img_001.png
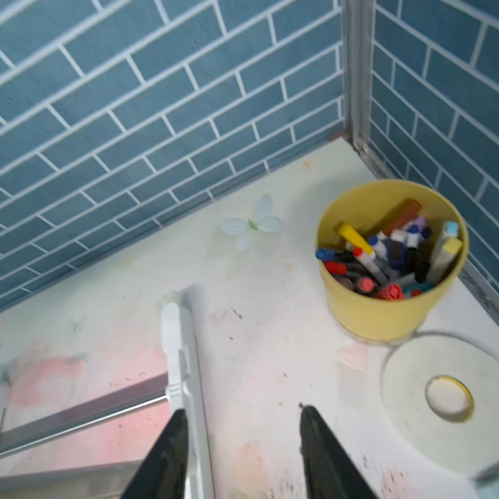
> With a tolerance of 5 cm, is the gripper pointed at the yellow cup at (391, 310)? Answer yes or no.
No
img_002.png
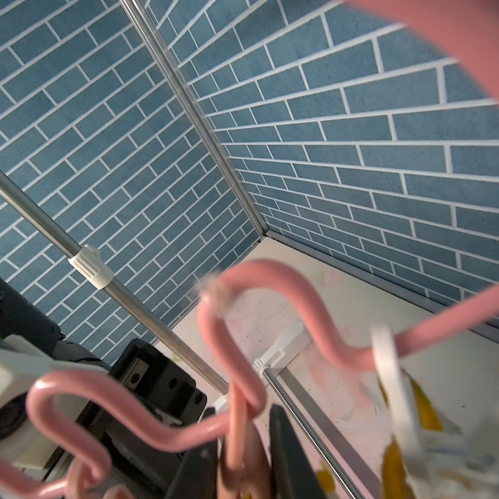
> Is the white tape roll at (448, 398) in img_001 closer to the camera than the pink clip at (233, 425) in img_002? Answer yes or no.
No
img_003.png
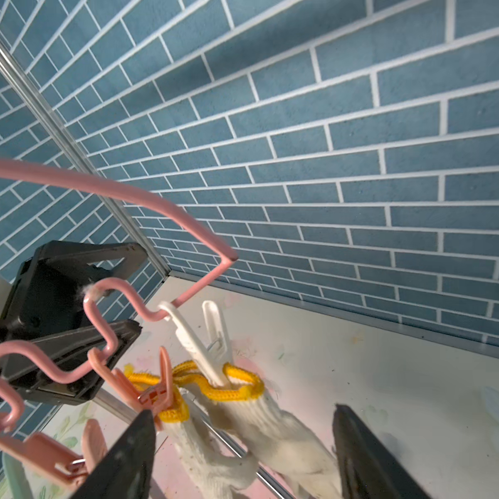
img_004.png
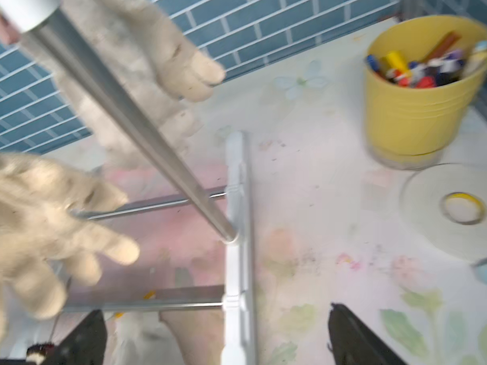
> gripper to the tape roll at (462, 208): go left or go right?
Right
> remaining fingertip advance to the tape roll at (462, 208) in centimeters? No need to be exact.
22 cm
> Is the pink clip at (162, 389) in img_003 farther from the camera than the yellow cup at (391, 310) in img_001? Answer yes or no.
No
